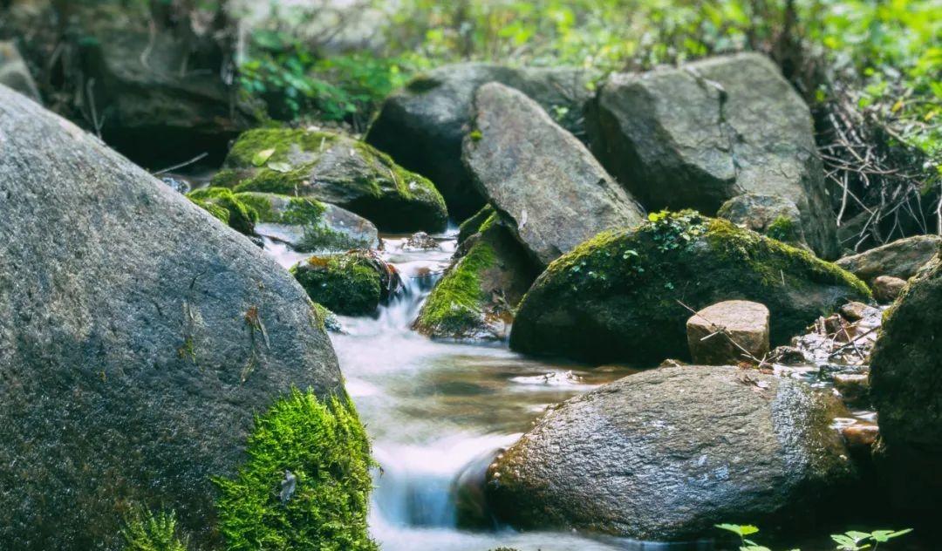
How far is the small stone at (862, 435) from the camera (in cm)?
393.9
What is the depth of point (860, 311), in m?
5.715
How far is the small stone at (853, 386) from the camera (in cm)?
436.7
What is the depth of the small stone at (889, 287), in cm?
625.0
